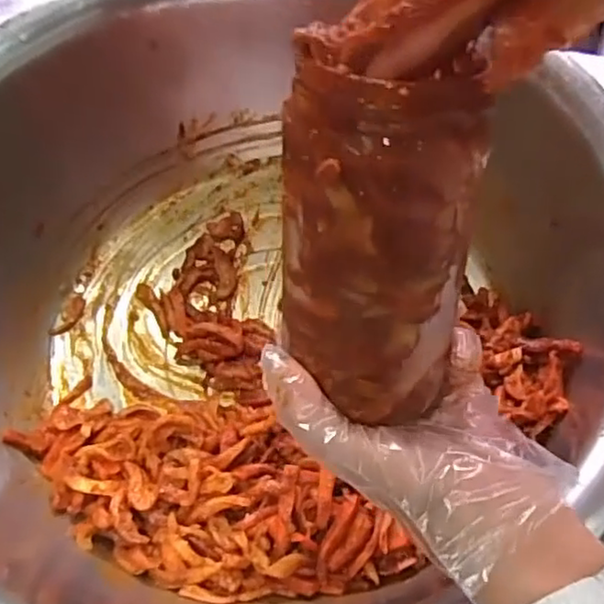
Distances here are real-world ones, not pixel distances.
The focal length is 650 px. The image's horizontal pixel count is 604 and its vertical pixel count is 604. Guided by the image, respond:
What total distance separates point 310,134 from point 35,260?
498 millimetres

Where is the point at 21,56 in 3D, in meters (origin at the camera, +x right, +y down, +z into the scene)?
(-0.240, -0.210, 0.618)

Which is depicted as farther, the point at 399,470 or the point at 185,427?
the point at 185,427

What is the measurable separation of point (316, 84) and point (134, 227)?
52.1cm

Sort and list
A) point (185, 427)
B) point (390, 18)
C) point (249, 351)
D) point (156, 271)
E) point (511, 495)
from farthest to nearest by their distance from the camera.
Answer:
point (156, 271), point (249, 351), point (185, 427), point (511, 495), point (390, 18)

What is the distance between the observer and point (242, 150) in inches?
29.45

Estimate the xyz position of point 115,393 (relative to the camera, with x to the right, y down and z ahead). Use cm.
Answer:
(-17.3, 9.0, 63.2)

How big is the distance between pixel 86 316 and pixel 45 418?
0.377 feet

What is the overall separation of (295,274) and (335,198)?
50mm

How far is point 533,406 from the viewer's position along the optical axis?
0.489 metres

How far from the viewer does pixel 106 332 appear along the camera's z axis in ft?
2.198

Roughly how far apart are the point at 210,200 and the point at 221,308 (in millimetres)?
135

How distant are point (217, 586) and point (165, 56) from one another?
0.498m

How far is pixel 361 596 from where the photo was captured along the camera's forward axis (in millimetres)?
464

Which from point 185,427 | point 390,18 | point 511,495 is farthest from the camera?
point 185,427

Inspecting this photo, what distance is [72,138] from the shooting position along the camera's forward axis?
0.680 m

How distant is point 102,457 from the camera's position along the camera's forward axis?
56.3 centimetres

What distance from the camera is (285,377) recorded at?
0.991 feet

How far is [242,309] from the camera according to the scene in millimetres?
673

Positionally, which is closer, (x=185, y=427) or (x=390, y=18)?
(x=390, y=18)

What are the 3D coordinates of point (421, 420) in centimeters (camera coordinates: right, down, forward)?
(6.3, 6.2, 32.5)

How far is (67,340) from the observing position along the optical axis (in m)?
0.673
